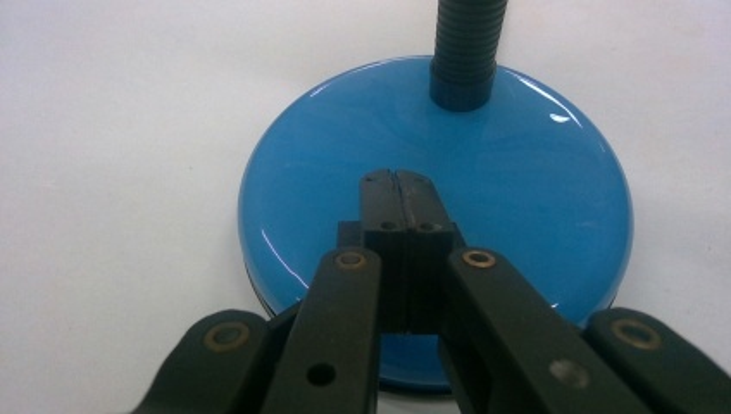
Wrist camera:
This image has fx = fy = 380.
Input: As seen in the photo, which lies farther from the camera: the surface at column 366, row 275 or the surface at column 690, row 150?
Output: The surface at column 690, row 150
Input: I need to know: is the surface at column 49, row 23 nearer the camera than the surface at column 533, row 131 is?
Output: No
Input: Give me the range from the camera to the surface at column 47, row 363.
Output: About 12.6 cm
